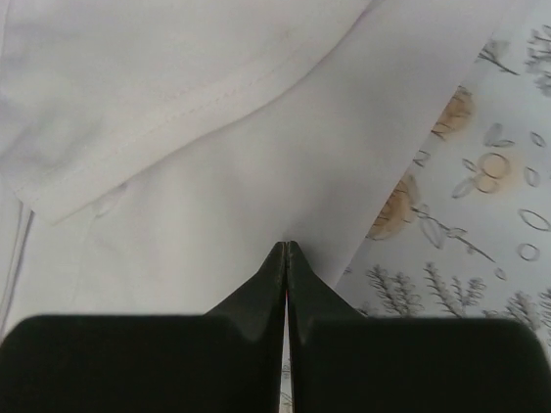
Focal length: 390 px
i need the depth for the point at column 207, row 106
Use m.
Close to 0.141 metres.
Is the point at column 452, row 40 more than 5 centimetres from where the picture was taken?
yes
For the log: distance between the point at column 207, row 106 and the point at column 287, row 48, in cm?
My estimate is 3.5 centimetres.
